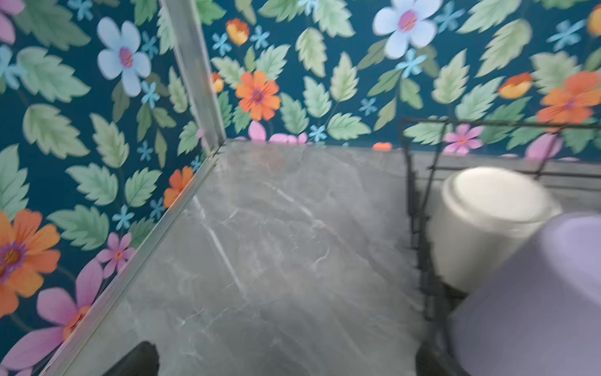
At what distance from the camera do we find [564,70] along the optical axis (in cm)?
39.6

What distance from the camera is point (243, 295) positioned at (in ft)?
0.909

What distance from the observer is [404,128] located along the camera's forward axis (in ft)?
1.601

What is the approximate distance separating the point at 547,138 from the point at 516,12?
197 mm

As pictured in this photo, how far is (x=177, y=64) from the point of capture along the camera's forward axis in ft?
1.481

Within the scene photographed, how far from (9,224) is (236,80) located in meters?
0.381

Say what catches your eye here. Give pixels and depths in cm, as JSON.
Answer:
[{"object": "lilac tumbler", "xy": [578, 315], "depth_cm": 11.7}, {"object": "white mug", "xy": [489, 221], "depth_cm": 21.0}]

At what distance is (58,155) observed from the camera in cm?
27.9

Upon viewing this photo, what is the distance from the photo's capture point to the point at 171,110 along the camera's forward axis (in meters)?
0.442

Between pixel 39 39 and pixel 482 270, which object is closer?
pixel 482 270

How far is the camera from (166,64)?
42.8cm

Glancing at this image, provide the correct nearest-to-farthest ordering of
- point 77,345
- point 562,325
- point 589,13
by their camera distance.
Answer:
1. point 562,325
2. point 77,345
3. point 589,13

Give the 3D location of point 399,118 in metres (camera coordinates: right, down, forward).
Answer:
(0.173, -0.113, 0.481)

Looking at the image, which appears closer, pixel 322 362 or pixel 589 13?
pixel 322 362

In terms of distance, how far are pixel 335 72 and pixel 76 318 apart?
49.3cm

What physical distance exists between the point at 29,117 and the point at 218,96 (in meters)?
0.313

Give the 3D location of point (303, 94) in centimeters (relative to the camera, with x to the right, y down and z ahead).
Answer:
(0.3, -15.9, 49.1)

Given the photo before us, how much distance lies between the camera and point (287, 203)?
38.6 cm
